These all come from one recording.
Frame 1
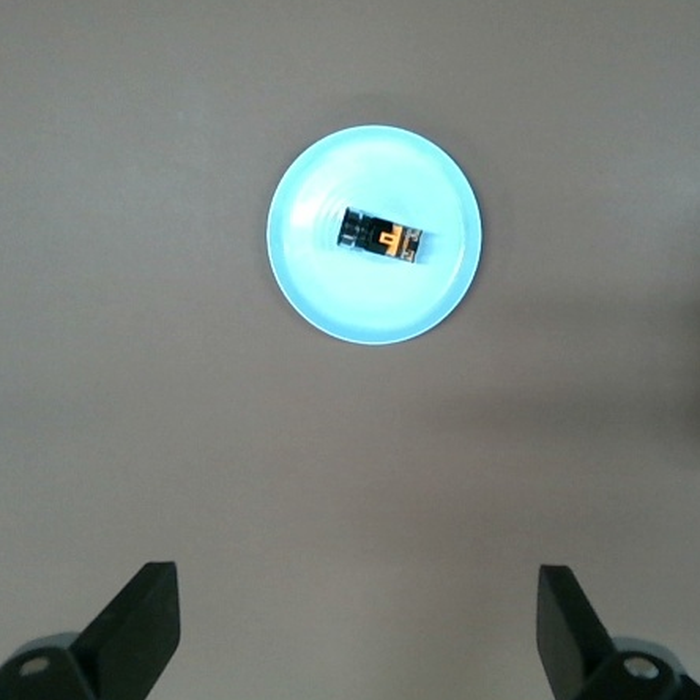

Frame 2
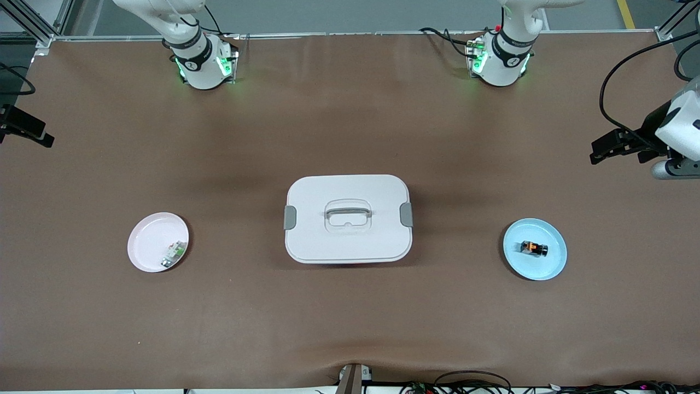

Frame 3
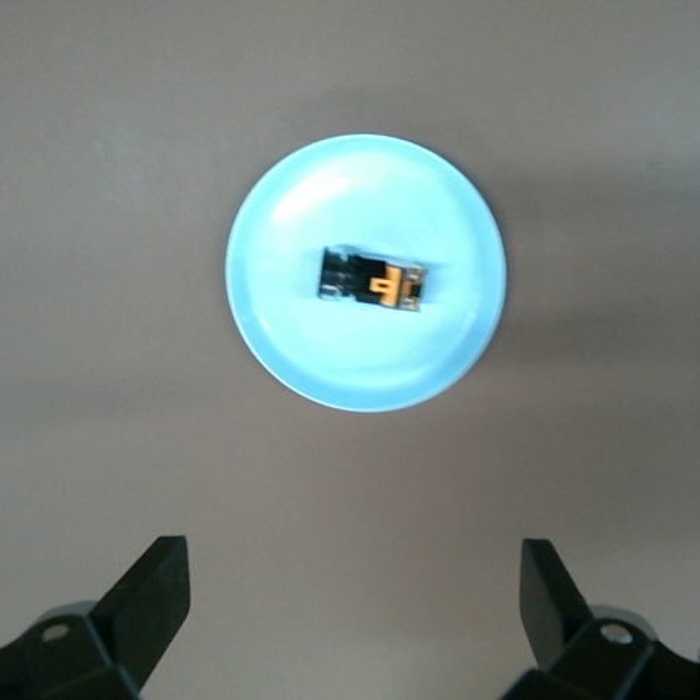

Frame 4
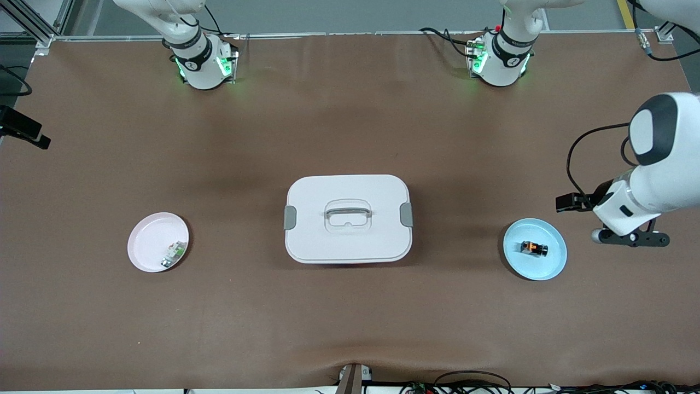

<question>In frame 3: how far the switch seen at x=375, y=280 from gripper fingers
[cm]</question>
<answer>22.1</answer>
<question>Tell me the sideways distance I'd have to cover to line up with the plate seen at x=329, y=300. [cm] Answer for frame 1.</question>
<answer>5.1 to the left</answer>
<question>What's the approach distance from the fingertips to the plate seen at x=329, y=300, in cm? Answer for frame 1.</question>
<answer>39.7</answer>
